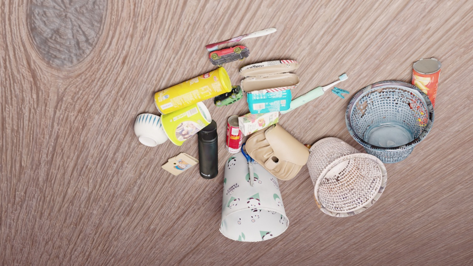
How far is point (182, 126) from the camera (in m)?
0.963
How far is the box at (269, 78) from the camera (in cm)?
91.8
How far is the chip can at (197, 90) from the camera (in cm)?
95.3
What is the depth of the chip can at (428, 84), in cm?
99.4
